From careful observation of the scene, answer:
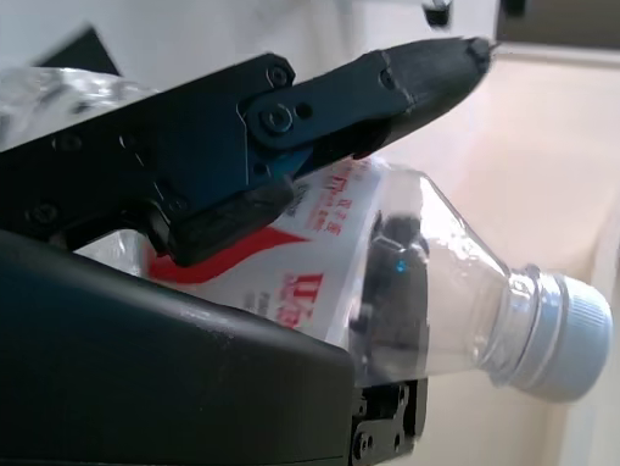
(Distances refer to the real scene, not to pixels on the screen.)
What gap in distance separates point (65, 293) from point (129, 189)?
0.074ft

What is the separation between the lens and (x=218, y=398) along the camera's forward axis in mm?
64

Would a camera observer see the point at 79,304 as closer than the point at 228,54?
Yes

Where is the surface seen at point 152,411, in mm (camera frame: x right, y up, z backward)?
(-19, -22, -58)

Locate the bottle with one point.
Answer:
(461,297)

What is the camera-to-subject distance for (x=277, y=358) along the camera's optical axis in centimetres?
7.0

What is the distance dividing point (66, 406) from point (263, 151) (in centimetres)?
4.7

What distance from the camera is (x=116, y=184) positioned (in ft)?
0.23

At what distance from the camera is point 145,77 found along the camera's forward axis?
20.8cm

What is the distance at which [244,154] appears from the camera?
0.08m

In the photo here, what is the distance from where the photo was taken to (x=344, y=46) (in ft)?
1.12

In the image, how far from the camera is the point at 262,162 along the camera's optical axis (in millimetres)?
80

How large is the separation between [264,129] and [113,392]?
0.149 feet

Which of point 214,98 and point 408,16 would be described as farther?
point 408,16

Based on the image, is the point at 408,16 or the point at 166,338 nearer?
the point at 166,338

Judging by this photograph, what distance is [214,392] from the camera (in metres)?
0.06

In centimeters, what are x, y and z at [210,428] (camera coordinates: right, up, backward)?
(-1.3, -2.6, -6.3)

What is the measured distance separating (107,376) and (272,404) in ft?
0.08
